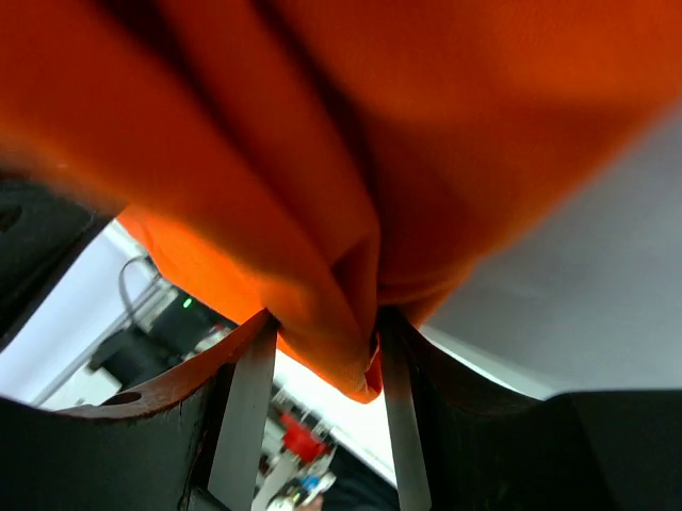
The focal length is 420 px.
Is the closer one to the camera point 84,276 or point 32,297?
point 32,297

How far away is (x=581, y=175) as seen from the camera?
95 mm

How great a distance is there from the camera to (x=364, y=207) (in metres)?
0.109

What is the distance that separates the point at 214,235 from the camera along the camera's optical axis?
94 mm

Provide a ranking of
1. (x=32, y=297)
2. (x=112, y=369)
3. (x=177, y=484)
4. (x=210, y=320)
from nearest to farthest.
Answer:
1. (x=177, y=484)
2. (x=32, y=297)
3. (x=112, y=369)
4. (x=210, y=320)

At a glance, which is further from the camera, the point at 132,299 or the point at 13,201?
the point at 132,299

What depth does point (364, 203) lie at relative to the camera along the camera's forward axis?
0.109m

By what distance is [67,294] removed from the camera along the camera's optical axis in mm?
745

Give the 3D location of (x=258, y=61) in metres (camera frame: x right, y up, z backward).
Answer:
(-0.017, 0.040, -0.084)

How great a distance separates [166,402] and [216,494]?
2.0 centimetres

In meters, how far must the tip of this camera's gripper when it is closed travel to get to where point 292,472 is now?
1.044

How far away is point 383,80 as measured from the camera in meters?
0.086

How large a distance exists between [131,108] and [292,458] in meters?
1.137

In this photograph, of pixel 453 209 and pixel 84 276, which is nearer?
pixel 453 209

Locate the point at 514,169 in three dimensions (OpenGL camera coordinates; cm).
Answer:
(3.9, 2.0, -9.5)

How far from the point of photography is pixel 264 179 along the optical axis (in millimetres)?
98

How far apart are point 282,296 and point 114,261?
787 millimetres

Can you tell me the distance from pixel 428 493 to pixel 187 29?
0.093 meters

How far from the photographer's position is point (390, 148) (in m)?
0.101

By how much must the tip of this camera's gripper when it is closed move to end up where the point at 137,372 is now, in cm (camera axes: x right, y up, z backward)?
(-22.8, -11.0, -32.7)

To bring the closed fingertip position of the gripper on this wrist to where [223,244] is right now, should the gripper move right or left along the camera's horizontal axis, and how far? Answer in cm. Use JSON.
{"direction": "left", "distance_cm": 2.2}

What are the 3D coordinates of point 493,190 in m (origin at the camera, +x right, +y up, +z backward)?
(0.036, 0.016, -0.100)

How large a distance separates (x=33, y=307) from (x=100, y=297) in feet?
2.493

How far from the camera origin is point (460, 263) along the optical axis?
4.78 inches

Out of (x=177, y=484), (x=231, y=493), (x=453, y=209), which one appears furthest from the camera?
(x=453, y=209)

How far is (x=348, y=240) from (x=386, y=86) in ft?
0.128

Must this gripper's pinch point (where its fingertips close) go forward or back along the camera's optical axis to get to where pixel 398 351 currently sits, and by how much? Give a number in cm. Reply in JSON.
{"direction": "back", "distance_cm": 5.0}
